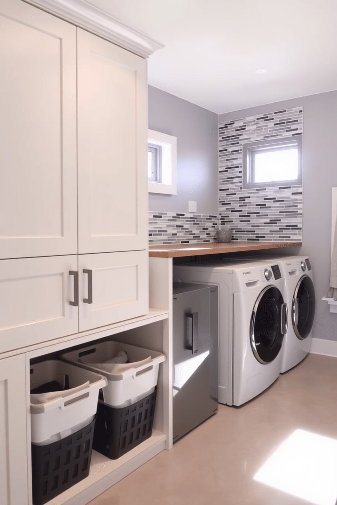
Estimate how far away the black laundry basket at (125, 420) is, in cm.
178.9
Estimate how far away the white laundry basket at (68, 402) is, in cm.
147.8
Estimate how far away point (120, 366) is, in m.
1.816
